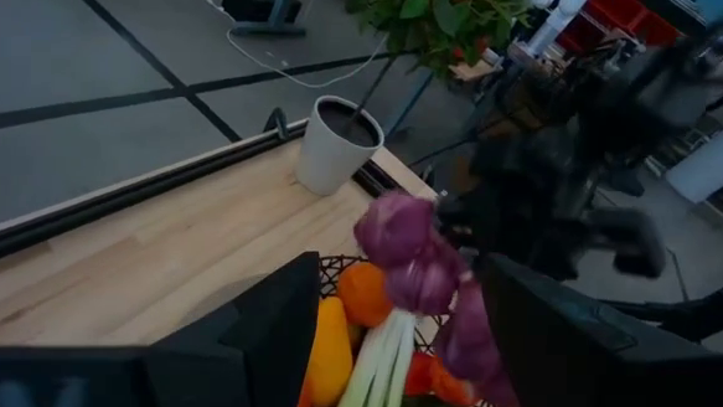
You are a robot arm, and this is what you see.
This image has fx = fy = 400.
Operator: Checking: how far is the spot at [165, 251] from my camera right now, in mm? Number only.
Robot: 513
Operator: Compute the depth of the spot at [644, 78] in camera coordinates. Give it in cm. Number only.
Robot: 27.8
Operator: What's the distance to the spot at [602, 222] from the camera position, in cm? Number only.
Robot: 27.0
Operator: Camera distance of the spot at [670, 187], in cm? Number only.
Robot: 525.6
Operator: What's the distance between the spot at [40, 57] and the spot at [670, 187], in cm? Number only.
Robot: 657.8
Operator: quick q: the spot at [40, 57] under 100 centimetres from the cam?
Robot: No.
